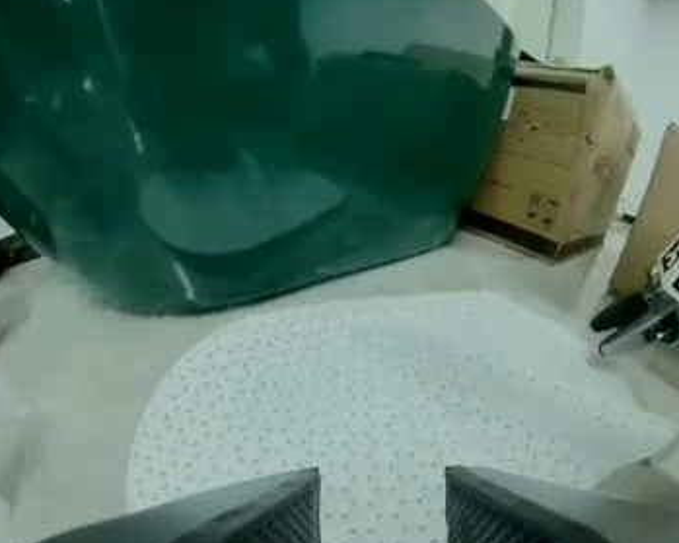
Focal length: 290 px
Are the camera and the dark green bathtub at 189,76 separated by more than 48 cm? (yes/no) no
What distance is point 506,518 from the camera at? Use cm. Answer in a sentence. It's roughly 5 cm from the lens.
what's the real distance the dark green bathtub at 189,76 to point 162,133
Use cm. Answer in a sentence. That's roughly 6 cm.
Is point 423,80 less than 32 cm out from the lens? (yes/no) no
How far apart, point to point, are point 574,277 and point 469,281? Use cm. Tell me briefly. Straight line: 38 cm.
Which is nearer in depth, point 117,259 or point 162,133? Answer in a sentence. Point 162,133 is closest.
From this vantage point, how far off is point 191,156? Use cm. Answer in a sentence. It's about 32 cm away.
